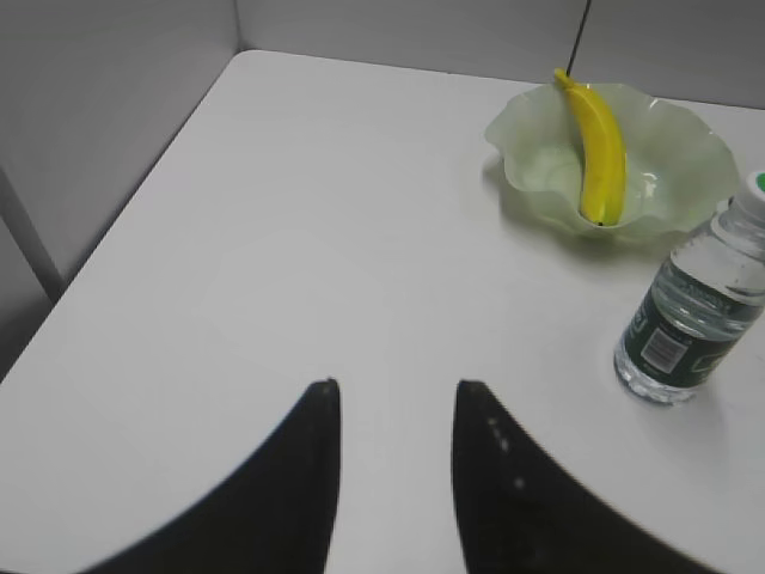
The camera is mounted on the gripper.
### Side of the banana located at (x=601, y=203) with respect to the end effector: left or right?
Right

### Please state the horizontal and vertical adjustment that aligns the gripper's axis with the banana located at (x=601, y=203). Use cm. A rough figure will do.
Right: 17 centimetres, down: 5 centimetres

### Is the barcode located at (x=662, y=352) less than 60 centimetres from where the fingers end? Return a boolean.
True

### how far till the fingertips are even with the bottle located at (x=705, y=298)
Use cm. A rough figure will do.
Roughly 20 centimetres

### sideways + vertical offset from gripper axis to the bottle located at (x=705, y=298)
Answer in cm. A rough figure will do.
Right: 18 centimetres, down: 6 centimetres

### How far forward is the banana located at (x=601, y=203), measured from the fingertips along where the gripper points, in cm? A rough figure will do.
Roughly 37 centimetres

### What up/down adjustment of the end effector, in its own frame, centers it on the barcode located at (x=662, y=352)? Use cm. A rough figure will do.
Down: 11 centimetres

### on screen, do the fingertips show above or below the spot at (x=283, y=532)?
Above

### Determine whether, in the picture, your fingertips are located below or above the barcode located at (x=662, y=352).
Below

